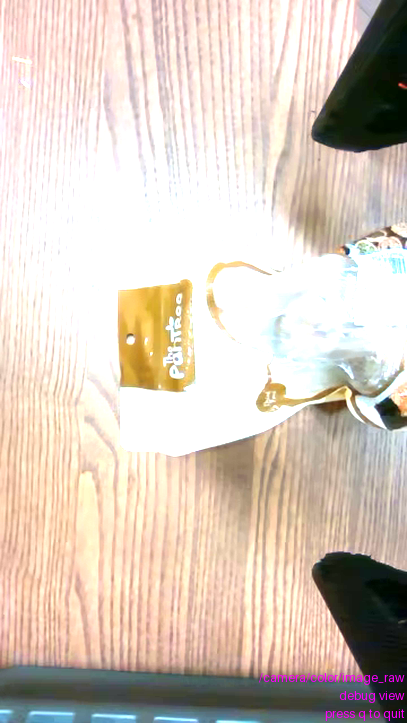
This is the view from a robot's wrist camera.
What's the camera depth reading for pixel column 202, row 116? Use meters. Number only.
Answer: 0.258
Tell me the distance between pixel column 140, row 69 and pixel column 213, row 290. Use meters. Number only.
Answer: 0.175
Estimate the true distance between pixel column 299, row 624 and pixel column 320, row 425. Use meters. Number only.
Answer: 0.144
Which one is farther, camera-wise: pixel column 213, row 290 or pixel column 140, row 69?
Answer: pixel column 140, row 69
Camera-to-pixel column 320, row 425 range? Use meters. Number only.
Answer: 0.259
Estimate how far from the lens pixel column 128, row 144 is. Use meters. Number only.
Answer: 0.258
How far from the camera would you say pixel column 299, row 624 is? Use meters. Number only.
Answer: 0.260
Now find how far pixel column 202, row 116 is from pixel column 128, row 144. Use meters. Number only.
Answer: 0.056
